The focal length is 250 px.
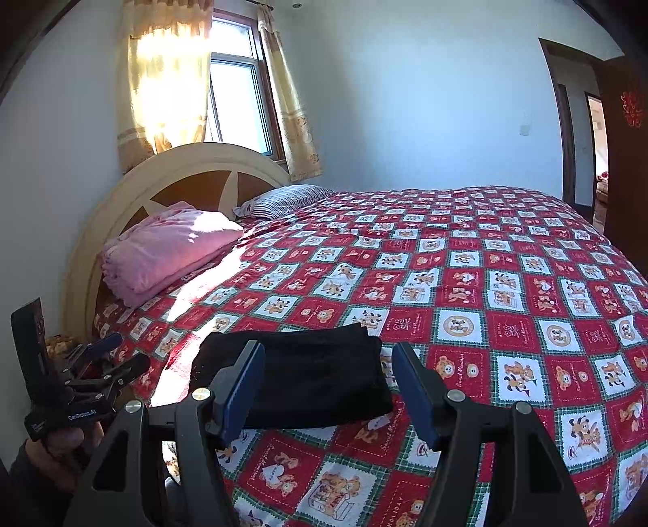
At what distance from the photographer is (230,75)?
1355mm

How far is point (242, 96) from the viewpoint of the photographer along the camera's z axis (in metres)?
1.54

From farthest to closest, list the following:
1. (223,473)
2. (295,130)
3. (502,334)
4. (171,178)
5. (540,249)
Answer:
(295,130)
(171,178)
(540,249)
(502,334)
(223,473)

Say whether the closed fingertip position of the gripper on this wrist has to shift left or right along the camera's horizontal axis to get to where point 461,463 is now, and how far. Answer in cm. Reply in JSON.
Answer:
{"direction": "right", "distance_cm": 3.5}

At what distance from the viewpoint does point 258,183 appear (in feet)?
5.27

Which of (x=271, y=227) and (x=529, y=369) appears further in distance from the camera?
(x=271, y=227)

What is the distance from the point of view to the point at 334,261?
67.6cm

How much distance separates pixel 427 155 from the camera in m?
1.97

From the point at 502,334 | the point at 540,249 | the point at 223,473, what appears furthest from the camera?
the point at 540,249

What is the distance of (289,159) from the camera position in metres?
1.83

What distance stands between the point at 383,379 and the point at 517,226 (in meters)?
0.77

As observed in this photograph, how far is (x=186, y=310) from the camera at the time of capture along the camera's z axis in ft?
1.90

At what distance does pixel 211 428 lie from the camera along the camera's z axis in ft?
0.20

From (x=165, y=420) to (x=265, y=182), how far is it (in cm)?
181.0

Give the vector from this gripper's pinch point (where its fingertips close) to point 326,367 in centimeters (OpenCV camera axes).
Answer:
(-0.2, 7.9, 18.4)

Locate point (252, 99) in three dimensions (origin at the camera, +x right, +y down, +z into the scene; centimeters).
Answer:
(-62.2, -151.4, 163.2)

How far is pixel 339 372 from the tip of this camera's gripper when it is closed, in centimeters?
18.9

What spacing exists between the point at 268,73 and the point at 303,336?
2218 millimetres

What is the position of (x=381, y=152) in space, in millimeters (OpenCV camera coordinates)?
(530, -1220, 2144)

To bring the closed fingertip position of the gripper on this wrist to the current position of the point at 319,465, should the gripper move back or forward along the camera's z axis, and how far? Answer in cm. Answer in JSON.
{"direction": "forward", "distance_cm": 9.8}

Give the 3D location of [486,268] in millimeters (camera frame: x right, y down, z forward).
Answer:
(362, -24, 483)

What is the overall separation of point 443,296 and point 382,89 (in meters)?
2.27

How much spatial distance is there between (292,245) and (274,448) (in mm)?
682

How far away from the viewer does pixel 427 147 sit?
6.325 ft

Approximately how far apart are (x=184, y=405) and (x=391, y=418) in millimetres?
259

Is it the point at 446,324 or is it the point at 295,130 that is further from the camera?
the point at 295,130

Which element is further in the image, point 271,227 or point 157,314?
point 271,227
